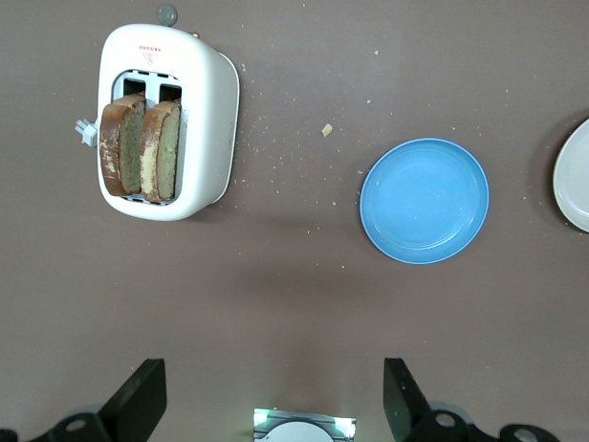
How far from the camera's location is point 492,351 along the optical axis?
650mm

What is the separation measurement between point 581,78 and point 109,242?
78.5cm

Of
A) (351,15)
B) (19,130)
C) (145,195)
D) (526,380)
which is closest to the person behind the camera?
(145,195)

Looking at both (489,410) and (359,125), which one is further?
(489,410)

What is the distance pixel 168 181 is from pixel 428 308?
0.474 meters

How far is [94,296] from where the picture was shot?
66.4cm

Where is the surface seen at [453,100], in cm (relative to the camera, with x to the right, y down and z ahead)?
(24.0, -18.1, 55.4)

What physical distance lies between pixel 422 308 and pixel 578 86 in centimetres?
41.4

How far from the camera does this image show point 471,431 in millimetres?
99

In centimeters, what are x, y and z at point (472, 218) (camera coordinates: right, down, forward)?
(28.3, -0.4, 58.2)

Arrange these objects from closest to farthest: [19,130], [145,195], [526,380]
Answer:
[145,195], [19,130], [526,380]

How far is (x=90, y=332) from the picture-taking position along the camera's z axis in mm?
682

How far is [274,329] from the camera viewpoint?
66.1 centimetres

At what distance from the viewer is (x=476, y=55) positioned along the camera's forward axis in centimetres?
53.7

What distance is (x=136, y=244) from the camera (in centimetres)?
63.5

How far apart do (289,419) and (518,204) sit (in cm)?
56.6

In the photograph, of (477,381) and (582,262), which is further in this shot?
(477,381)

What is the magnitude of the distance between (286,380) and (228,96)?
1.661 ft

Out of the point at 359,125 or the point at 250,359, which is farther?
the point at 250,359

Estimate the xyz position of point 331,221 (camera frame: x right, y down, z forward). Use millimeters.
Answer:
(60, 1, 608)

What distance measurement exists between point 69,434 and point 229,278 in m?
0.548

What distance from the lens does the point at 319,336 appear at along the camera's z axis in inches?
25.99

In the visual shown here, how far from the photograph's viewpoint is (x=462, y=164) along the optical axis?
564 millimetres
